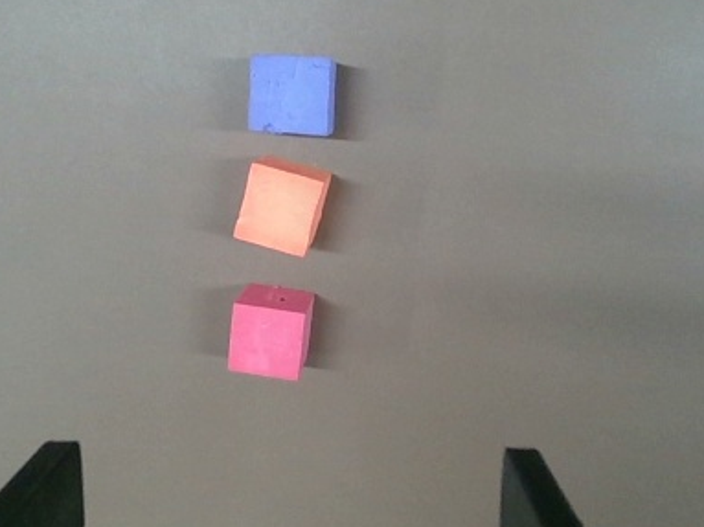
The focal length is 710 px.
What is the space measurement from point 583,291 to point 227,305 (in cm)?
31.3

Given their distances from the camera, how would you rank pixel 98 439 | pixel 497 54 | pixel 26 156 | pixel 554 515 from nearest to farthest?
pixel 554 515 < pixel 497 54 < pixel 26 156 < pixel 98 439

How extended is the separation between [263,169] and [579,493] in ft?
1.34

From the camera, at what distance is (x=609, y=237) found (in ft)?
1.99

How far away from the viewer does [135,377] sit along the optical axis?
664 millimetres

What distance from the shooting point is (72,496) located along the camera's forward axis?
14.9 cm

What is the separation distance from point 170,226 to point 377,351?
0.21 m

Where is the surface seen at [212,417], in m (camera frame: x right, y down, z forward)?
(-0.130, 0.143, 0.668)

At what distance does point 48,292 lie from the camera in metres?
0.65

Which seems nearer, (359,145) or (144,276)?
(359,145)

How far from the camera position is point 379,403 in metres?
0.65

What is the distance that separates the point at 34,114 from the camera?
612 mm

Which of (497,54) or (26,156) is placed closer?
(497,54)

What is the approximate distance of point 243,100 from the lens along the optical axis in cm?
59.9

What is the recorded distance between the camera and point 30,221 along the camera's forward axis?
635 mm

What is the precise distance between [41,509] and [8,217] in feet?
1.88

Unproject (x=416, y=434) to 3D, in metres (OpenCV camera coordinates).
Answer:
(0.058, 0.154, 0.658)

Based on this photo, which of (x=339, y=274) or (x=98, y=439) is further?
(x=98, y=439)

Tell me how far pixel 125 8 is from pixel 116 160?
13.1 cm

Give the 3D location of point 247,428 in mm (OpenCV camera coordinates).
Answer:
(-97, 153, 668)

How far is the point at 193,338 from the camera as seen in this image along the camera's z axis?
25.65 inches

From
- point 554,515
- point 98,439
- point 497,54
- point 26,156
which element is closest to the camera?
point 554,515

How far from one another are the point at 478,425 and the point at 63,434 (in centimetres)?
39.1
